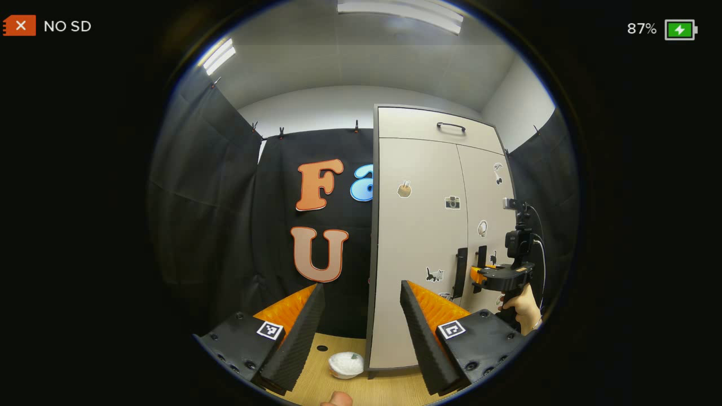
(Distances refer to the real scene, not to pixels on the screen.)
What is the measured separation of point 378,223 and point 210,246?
3.663 ft

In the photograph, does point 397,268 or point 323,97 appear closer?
point 397,268

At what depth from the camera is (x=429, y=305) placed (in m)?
0.101

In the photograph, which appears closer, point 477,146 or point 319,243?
point 477,146

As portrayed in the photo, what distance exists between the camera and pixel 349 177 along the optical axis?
1.109 metres

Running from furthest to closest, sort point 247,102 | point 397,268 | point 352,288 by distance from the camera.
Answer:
point 247,102 > point 352,288 > point 397,268

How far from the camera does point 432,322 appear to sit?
0.080 m

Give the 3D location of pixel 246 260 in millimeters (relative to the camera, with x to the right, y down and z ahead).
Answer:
(-861, 473, 1113)

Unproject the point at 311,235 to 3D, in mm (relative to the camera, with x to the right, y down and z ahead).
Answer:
(-301, 214, 1089)

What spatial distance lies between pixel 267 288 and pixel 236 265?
1.034ft

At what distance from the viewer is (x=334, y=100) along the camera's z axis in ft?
6.167

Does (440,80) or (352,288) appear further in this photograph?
(440,80)

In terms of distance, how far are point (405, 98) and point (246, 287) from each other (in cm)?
279.9

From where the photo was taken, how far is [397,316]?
394 mm

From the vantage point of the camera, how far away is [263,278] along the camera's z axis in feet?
3.722

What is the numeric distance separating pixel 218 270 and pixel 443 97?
3.202m

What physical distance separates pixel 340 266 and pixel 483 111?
283.2 centimetres

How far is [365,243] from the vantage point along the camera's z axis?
1.011 meters

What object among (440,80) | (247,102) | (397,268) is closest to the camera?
(397,268)

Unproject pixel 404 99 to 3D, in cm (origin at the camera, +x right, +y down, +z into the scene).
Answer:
(56.6, -153.3, 185.9)

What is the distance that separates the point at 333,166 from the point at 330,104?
1350 mm

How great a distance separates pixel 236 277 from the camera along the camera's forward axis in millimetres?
986

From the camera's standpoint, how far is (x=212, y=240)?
873 millimetres
